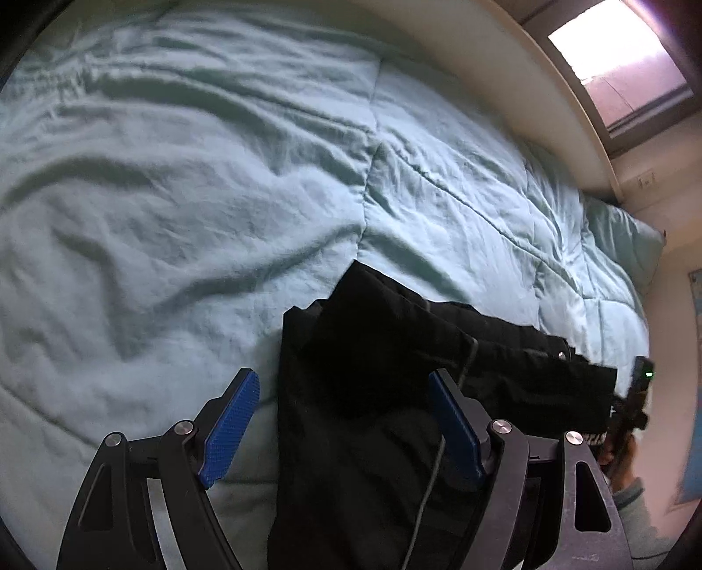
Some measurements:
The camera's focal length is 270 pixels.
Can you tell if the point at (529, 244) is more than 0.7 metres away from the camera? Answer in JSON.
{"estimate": false}
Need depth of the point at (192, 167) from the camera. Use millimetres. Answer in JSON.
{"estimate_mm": 144}
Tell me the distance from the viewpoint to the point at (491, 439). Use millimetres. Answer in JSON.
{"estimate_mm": 64}
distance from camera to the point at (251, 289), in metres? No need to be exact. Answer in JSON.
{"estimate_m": 0.16}
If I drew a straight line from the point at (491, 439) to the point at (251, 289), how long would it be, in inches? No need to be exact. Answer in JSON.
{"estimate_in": 6}
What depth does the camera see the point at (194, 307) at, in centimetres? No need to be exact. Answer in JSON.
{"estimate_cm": 14}
